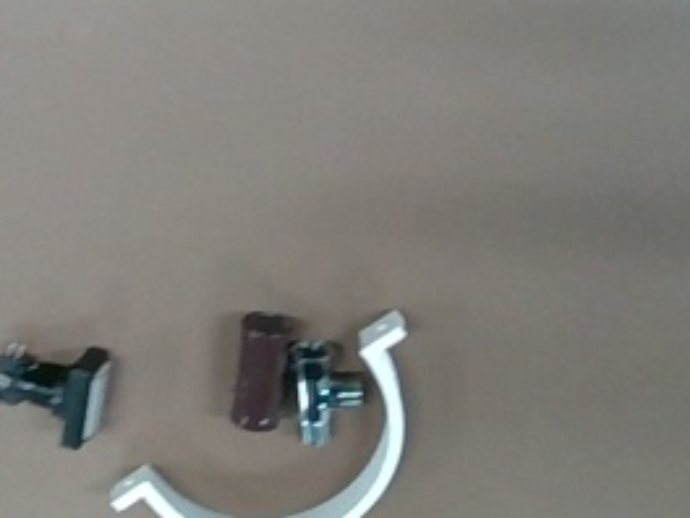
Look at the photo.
Query: Answer this for the image: the spot at pixel 228,92 closer to the camera than the spot at pixel 495,440? Return a boolean.
Result: true
Query: Please tell me the depth of the spot at pixel 461,71 as seen from the camera.
Result: ~537 millimeters
Query: What's the z-distance of the spot at pixel 432,328 from the camera?
Result: ~586 millimeters
Query: Work out how far the spot at pixel 356,210 is from the camera's viewpoint.
Result: ~558 millimeters
Query: What distance separates the spot at pixel 257,66 from the camera?
Result: ~527 millimeters
Query: Please tell me the depth of the spot at pixel 260,142 as seen from the camera.
Result: ~541 millimeters
Query: How far would I have to move to get from the spot at pixel 260,142 to the spot at pixel 495,440 in a straight line?
Result: ~226 millimeters
